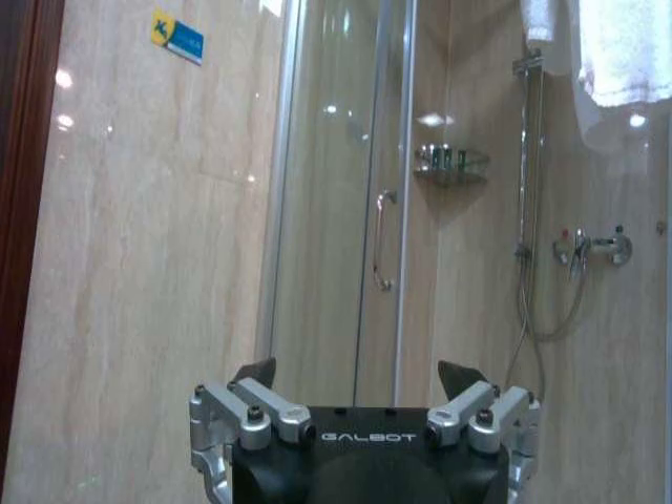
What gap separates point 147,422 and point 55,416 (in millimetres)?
176

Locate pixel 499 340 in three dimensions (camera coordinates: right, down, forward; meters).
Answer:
(0.609, 0.254, 1.318)

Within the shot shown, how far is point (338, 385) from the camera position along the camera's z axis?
29.02 inches

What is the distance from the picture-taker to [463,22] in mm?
1604

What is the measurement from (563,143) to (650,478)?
0.825 meters

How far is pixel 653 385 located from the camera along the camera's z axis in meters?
0.982

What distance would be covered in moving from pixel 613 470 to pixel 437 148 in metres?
1.037

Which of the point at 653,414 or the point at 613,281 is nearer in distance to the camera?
the point at 653,414

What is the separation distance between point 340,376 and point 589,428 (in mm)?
888

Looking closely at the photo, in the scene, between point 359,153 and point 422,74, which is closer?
point 359,153

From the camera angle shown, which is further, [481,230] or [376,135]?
[481,230]

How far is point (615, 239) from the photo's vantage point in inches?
42.18

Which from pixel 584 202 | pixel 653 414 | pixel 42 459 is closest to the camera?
pixel 42 459

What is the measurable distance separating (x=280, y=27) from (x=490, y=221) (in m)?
0.972

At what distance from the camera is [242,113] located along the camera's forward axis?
37.91 inches

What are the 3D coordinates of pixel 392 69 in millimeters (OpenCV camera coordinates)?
(109, -300, 744)

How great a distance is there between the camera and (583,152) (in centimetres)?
115.7

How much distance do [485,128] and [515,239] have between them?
0.395 meters

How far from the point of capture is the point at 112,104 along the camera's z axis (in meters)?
0.766

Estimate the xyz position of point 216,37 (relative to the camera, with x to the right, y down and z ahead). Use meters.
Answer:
(-0.338, -0.437, 0.919)

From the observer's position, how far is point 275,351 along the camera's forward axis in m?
0.971

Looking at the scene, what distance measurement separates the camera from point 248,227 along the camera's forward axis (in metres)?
0.971

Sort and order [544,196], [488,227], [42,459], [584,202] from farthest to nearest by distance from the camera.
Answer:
[488,227]
[544,196]
[584,202]
[42,459]
